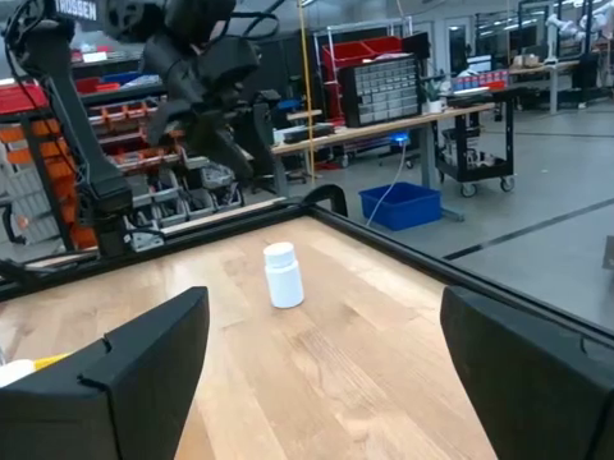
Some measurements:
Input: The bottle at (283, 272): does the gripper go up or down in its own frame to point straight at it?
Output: down
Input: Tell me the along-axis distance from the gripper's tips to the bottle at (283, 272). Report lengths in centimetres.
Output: approx. 33.1 cm
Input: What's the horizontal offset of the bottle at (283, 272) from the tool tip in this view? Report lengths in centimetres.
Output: left by 1.1 cm
